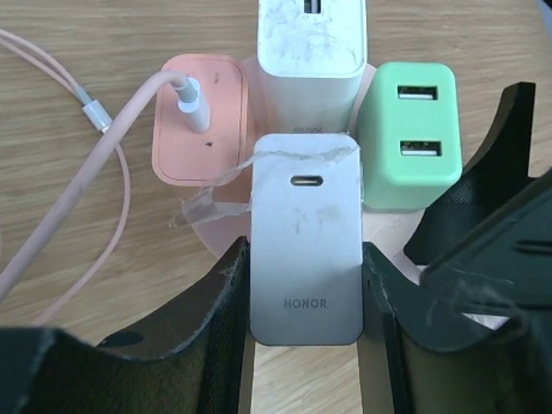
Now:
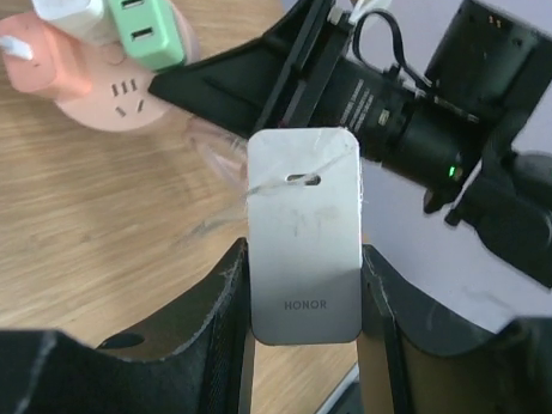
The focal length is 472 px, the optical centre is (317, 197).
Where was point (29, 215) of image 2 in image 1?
hidden
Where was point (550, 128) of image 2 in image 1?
out of view
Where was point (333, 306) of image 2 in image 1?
moved
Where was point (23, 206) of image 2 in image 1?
hidden
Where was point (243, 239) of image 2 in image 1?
on the gripper
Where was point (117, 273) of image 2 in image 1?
hidden
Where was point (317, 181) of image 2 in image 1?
moved
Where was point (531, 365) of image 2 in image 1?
on the gripper
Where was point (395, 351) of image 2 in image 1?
on the gripper
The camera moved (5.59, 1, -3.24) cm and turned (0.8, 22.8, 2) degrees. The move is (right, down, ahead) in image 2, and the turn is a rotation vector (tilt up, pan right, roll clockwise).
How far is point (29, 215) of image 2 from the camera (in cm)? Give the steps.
In image 1: hidden, so can't triangulate
Depth by eye: about 30.7 cm
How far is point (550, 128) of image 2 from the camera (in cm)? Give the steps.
In image 1: out of view, so can't triangulate
Depth by eye: about 56.1 cm
